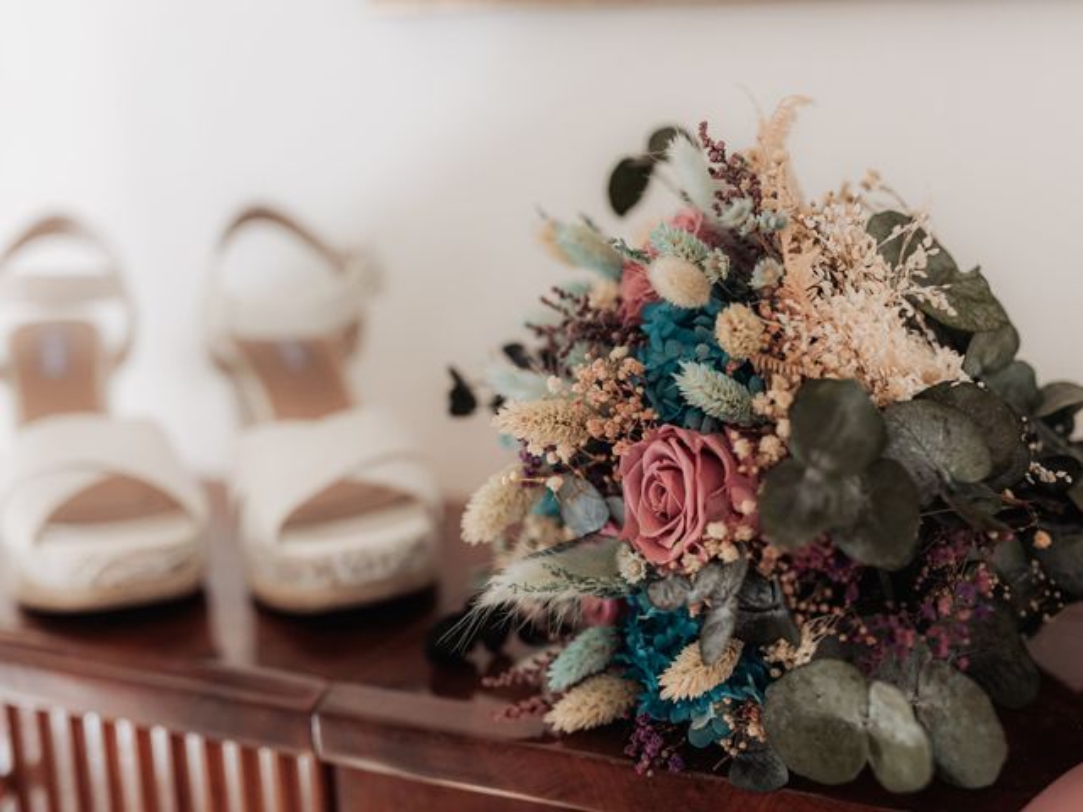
Question: How much jaw opening does the pink rose at column 682, row 493 require, in cm?
Answer: 5 cm

Question: the blue flower at column 659, row 655, width
In cm, please.
Answer: 6 cm

Question: Measure the width of the white strappy shoe at column 317, row 442 from the image. In cm, please.
Answer: 8 cm

Question: Quick check: width of the ankle strap at column 288, row 301, in cm?
Answer: 7 cm

Question: Who's farther from the camera here, the shoe toe strap at column 324, row 466 or the pink rose at column 682, row 493?
Answer: the shoe toe strap

Question: Which of the white strappy shoe at column 317, row 442 and the blue flower at column 659, row 655 is at the front, depth-wise?
Answer: the blue flower

